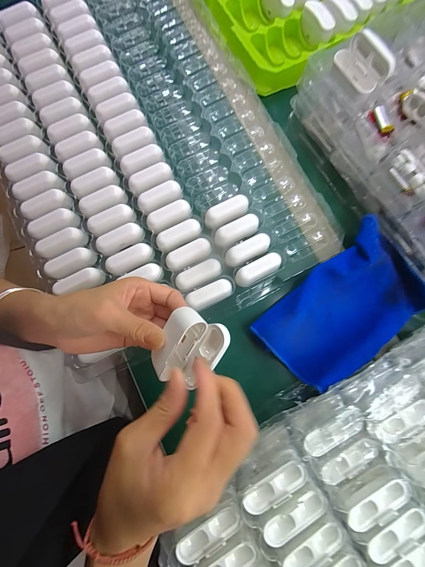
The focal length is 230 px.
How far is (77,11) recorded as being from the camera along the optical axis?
364mm

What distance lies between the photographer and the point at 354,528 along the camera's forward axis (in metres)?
0.22

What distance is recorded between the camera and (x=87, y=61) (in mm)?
351

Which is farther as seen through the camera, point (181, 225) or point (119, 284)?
point (181, 225)

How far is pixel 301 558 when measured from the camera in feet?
0.73

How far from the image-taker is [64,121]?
0.34 meters

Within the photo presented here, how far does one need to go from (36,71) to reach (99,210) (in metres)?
0.24

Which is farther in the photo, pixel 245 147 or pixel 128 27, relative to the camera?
pixel 128 27

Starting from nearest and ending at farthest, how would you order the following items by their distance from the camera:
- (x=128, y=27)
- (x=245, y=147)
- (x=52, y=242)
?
(x=52, y=242)
(x=245, y=147)
(x=128, y=27)

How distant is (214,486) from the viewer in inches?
5.73

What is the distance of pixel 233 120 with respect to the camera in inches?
14.10

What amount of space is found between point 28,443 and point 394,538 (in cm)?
34.6

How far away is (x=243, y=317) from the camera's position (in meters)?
0.32

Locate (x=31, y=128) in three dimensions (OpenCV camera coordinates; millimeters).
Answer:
(-263, -225, 340)

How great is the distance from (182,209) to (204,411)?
0.822 feet

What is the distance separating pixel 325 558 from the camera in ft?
0.71

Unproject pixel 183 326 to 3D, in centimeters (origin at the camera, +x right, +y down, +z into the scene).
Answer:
(-2.2, 3.2, 17.9)

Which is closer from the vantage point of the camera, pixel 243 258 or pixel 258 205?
pixel 243 258

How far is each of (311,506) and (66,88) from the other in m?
0.61

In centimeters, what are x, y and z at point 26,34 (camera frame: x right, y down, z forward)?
(-28.5, -38.1, 36.0)

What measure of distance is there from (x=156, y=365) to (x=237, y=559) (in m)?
0.20

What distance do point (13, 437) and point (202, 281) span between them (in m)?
0.23

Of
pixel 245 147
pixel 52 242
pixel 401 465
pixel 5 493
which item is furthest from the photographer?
pixel 245 147
